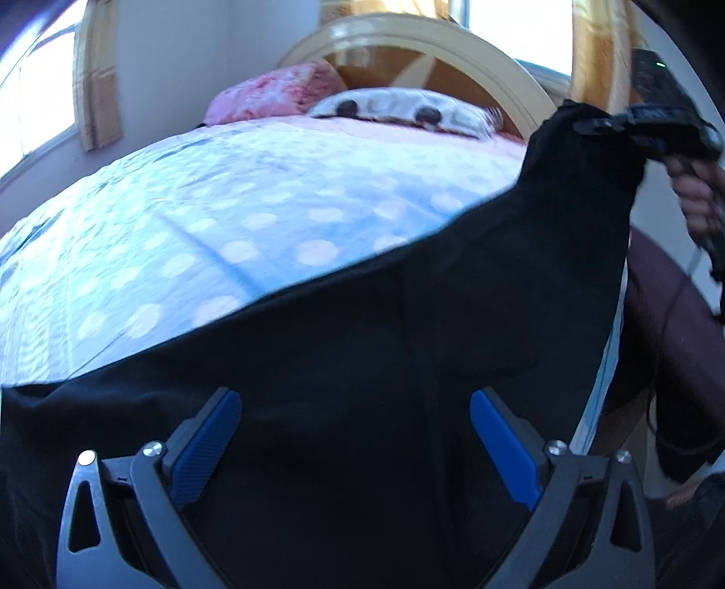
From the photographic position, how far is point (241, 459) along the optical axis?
0.09 m

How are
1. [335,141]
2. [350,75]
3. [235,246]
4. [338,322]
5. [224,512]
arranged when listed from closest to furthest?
[224,512] → [338,322] → [235,246] → [335,141] → [350,75]

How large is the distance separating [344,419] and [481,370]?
7.4 cm

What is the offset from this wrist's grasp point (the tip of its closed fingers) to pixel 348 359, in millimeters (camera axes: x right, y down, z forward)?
(-2, -11, 1)

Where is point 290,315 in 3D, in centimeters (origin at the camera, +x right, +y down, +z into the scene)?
(-3.3, 0.3, 14.3)

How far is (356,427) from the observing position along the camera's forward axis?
10.9 centimetres

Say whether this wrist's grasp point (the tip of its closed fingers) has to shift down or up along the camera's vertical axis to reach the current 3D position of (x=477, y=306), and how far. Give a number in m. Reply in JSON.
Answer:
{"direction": "up", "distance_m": 0.037}

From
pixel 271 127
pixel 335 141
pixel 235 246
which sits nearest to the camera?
pixel 235 246

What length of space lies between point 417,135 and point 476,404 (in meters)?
0.69

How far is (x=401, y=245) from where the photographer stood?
0.19m

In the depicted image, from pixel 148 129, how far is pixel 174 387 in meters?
2.25

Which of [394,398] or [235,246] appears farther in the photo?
[235,246]

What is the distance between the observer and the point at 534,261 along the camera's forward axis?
172 mm

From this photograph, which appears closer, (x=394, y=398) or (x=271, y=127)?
(x=394, y=398)

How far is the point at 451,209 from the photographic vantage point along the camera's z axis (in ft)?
0.78

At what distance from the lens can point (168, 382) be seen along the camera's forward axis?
114 mm

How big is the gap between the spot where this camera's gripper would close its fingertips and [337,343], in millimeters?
21

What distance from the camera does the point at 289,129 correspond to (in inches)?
23.97

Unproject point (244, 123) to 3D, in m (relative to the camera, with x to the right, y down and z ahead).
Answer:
(-0.375, -0.638, 0.739)

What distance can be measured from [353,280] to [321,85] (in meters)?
1.28

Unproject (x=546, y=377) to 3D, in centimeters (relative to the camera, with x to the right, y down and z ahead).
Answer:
(10.7, 3.7, 12.4)

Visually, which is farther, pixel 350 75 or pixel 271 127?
pixel 350 75

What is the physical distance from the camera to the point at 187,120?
4.810ft

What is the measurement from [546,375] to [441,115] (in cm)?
77.7

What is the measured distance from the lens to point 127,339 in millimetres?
135

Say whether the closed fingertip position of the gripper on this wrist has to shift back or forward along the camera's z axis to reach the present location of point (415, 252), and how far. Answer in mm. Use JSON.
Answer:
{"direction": "forward", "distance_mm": 51}

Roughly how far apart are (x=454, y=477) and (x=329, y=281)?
0.12 metres
